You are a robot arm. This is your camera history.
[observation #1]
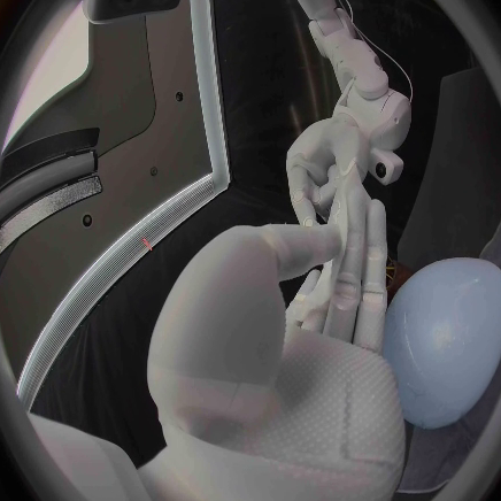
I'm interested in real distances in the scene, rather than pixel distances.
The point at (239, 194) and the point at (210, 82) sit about nine hundred twenty-seven millimetres from each other.
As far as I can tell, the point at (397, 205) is seven hundred sixty millimetres from the camera.
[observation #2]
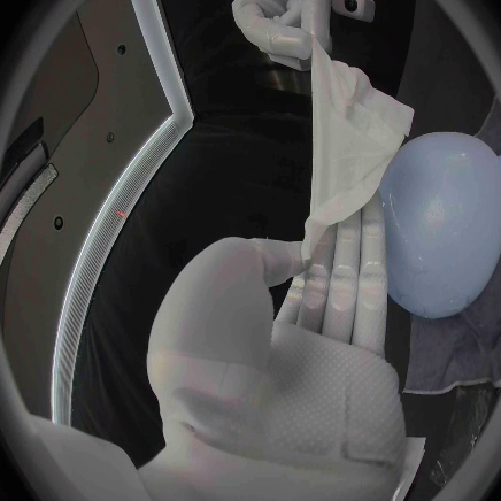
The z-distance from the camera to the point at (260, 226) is eight hundred thirty-five millimetres.
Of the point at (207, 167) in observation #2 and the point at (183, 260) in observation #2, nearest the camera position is the point at (183, 260) in observation #2.
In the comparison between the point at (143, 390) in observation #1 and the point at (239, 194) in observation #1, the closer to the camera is the point at (143, 390) in observation #1.
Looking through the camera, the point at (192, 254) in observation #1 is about one thousand one hundred thirty-nine millimetres away.
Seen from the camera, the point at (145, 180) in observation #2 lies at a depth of one thousand one hundred thirty-nine millimetres.
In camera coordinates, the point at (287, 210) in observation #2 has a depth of eight hundred thirty-two millimetres.
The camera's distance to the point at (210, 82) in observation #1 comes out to one thousand seventy-nine millimetres.
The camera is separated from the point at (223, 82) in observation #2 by nine hundred sixty-nine millimetres.
